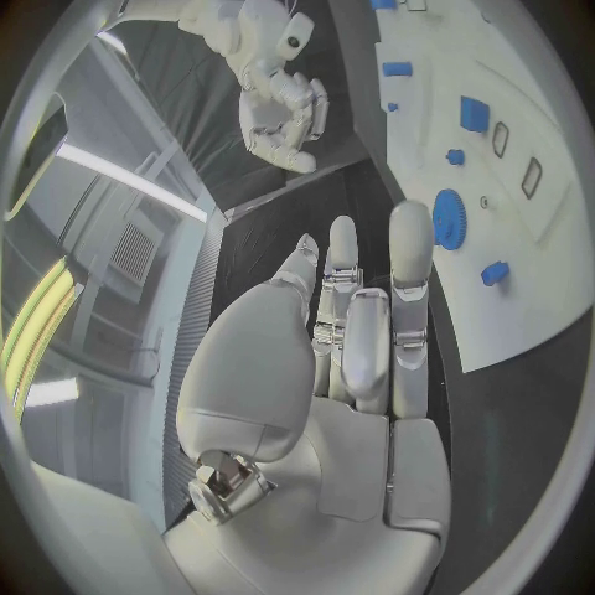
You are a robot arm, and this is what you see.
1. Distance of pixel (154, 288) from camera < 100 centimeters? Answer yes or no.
No
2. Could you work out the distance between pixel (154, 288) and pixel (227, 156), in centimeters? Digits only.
175.0
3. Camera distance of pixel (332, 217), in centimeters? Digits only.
99.4
